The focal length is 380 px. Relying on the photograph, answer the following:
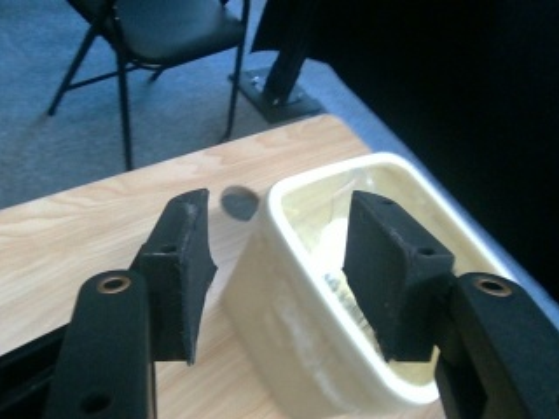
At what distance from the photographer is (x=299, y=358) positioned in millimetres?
273

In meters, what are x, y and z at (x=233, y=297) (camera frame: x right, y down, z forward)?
(-0.041, 0.077, 0.330)

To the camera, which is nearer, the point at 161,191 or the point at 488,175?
the point at 161,191

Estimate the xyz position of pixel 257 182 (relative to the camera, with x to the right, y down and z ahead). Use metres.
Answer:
(-0.027, -0.032, 0.448)

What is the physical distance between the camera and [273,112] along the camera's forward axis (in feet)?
4.970

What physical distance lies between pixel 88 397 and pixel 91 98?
1420 millimetres

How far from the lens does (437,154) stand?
1.296 meters

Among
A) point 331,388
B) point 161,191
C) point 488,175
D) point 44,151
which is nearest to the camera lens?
point 331,388

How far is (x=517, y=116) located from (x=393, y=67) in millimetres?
446

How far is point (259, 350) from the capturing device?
0.321 m

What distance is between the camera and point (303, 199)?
0.918ft

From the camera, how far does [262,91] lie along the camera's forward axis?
61.49 inches

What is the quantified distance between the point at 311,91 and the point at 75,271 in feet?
5.064

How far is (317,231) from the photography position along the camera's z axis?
346mm

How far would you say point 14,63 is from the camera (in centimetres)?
122.2

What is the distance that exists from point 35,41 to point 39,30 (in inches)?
2.81

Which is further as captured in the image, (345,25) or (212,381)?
(345,25)
